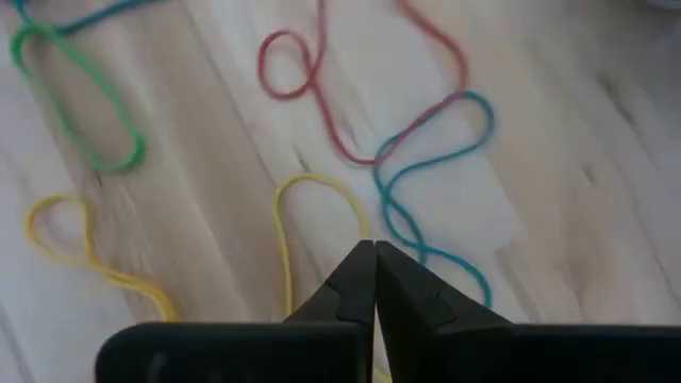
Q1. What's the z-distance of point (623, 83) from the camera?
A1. Somewhere near 7.1 in.

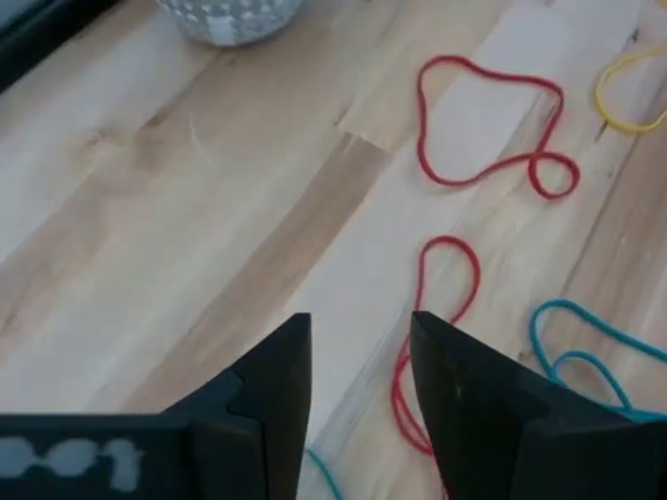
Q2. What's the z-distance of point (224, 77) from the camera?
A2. Somewhere near 10.4 in.

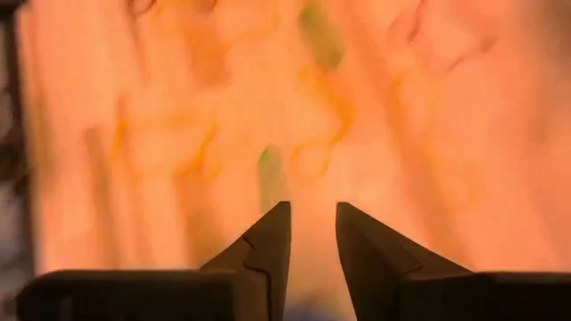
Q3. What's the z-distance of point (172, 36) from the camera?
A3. Somewhere near 13.0 in.

